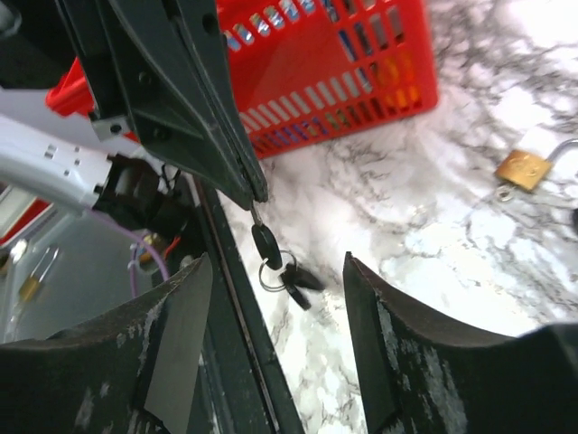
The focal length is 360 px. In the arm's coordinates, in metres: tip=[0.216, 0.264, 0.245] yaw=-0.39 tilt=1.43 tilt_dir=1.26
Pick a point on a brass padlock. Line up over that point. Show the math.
Brass padlock: pixel (521, 168)
Going straight down, the gripper lands at: (411, 352)
Error right in the image ~ 0.132 m
Error up in the image ~ 0.146 m
Image right, in the arm's axes = (cos(yaw), sin(yaw)) = (cos(-0.39), sin(-0.39)) = (0.925, -0.380)
Image up, in the arm's axes = (-sin(yaw), cos(yaw)) = (0.380, 0.925)
Move = error right * image right + error up * image up = 0.132 * (0.925, -0.380) + 0.146 * (0.380, 0.925) = (0.178, 0.085) m
Goal = tip + move = (0.216, 0.264) + (0.178, 0.085) = (0.394, 0.349) m
Length of the move = sqrt(0.178**2 + 0.085**2) = 0.197 m
Lined up already (within 0.02 m)? 0.197 >= 0.02, so no
